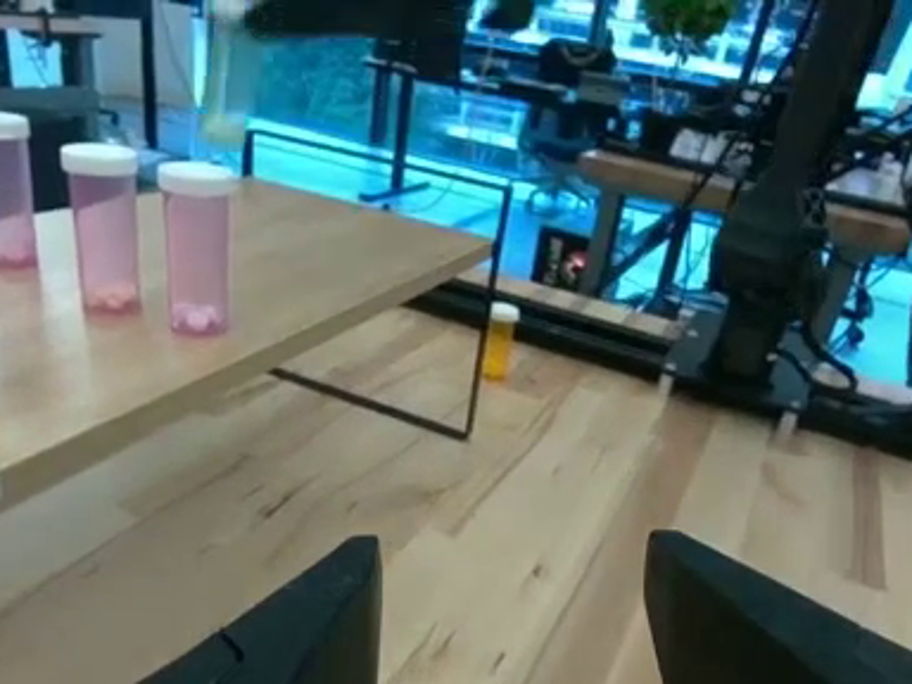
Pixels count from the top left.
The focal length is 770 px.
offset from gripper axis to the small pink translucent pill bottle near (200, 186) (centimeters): left 9.8, up 4.5
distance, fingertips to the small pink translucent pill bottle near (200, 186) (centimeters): 22.2
